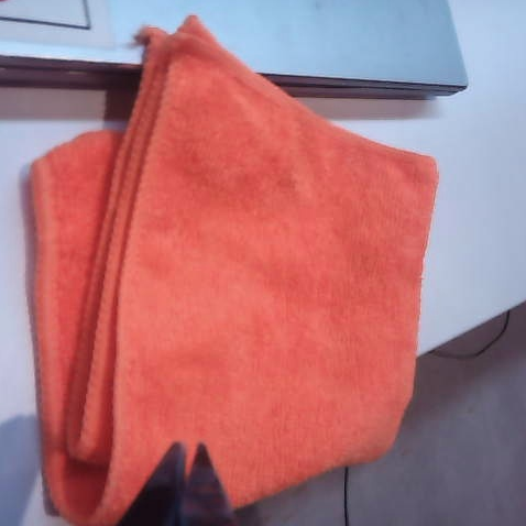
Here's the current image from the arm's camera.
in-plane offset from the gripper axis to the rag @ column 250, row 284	right by 1 cm and down by 2 cm
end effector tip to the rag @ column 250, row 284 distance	10 cm
